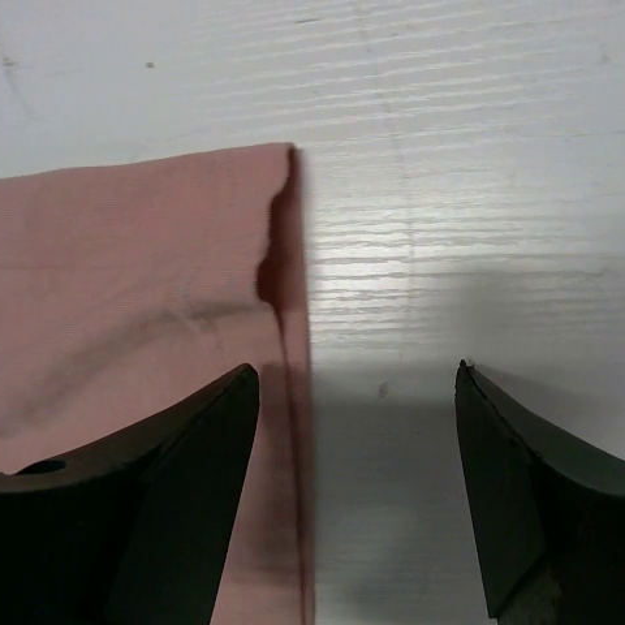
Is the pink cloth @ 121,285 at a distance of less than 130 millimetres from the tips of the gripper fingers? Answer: yes
